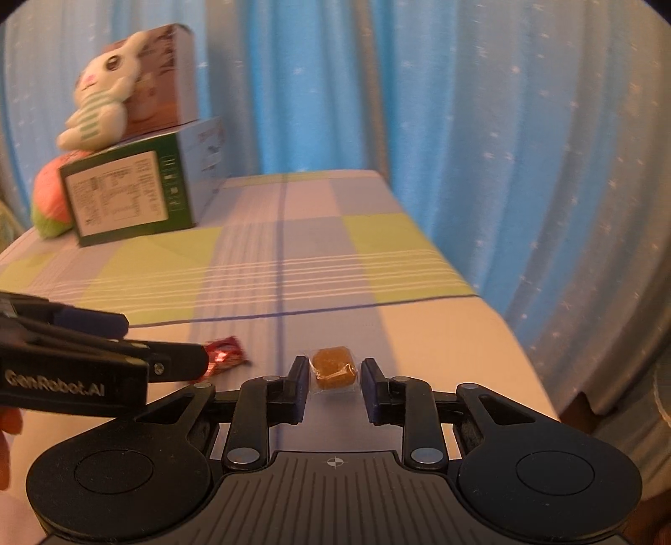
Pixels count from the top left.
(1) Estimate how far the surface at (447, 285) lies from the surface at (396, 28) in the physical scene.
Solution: Around 51.4 centimetres
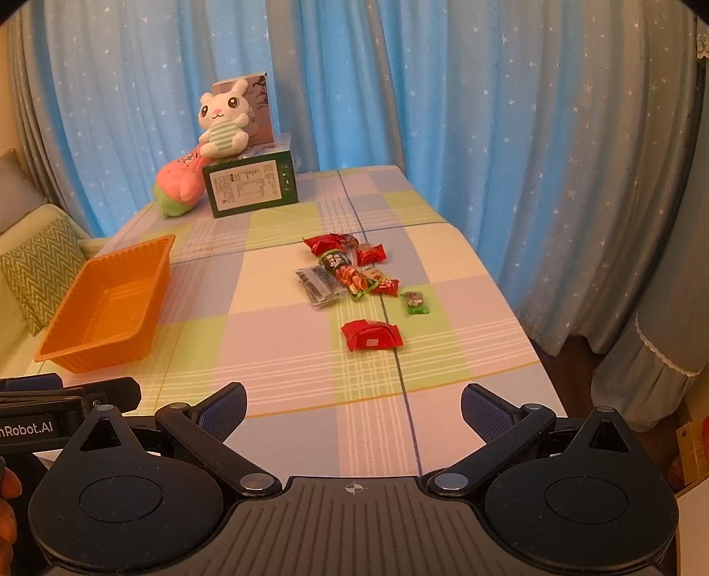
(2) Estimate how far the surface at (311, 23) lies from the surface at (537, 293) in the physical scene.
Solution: Around 124.3 centimetres
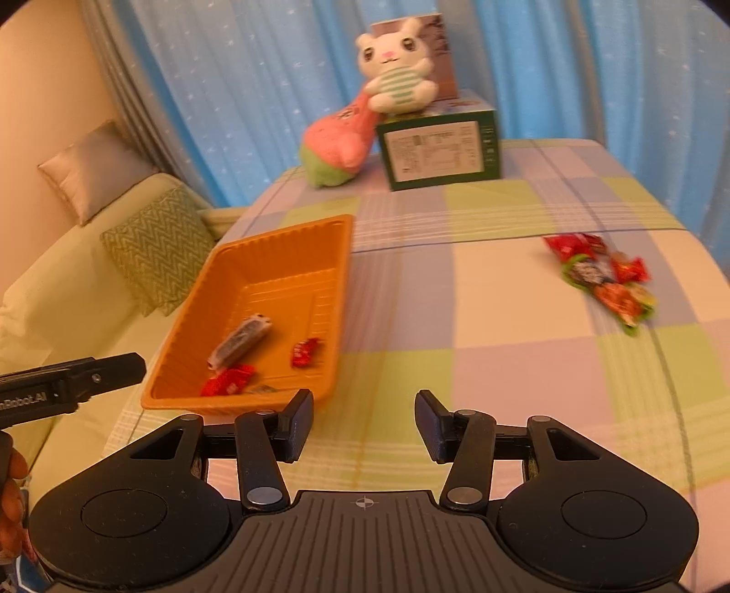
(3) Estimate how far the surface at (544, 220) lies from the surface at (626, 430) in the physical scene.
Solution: Around 31.6 centimetres
